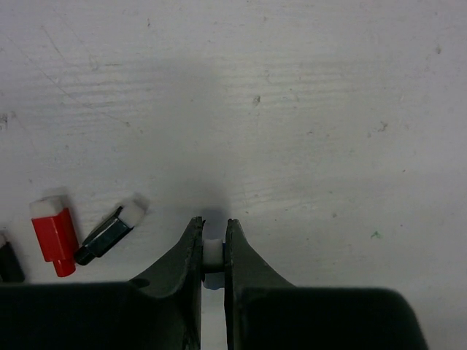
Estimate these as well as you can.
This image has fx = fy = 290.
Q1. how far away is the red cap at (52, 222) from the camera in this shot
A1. 13.5 centimetres

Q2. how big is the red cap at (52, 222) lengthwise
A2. 4.1 centimetres

